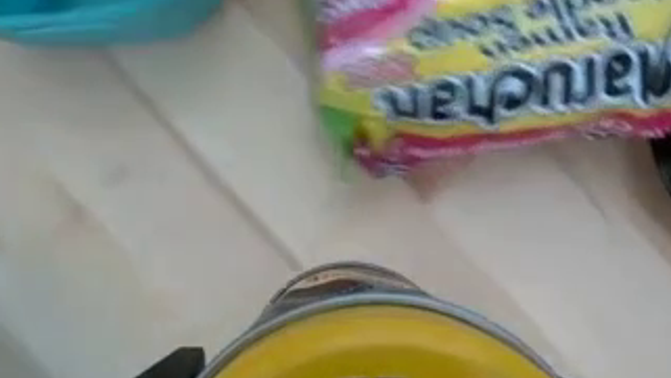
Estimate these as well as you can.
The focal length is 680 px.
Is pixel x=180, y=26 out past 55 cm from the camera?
no
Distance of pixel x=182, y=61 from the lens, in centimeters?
approx. 23.4 cm
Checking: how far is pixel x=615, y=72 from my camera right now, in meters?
approx. 0.180 m
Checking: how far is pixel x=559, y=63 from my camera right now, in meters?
approx. 0.180 m
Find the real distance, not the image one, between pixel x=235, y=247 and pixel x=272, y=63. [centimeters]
approx. 6.3 cm
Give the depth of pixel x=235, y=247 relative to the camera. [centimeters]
approx. 23.0 cm
